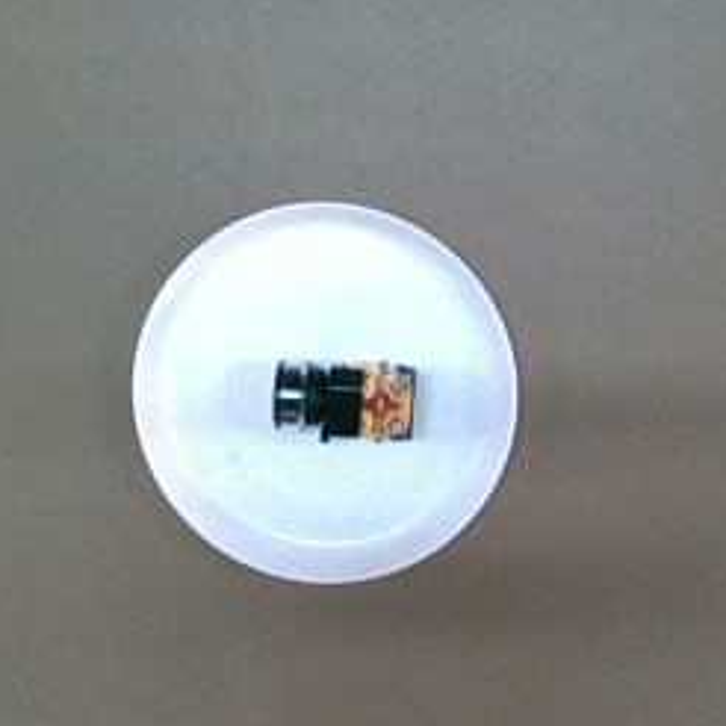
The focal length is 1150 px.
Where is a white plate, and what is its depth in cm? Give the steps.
Pixel: (326, 556)
Edge pixels: (131, 393), (517, 393)
Span in pixels = 517 - 131 = 386 px
Real span: about 18.7 cm
Depth = focal length * real span / span in pixels = 1150 * 18.7 / 386 = 55.7 cm
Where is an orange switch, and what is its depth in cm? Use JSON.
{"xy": [346, 402], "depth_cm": 53.6}
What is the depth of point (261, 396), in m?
0.57
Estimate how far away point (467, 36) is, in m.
0.53
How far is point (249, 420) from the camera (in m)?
0.57
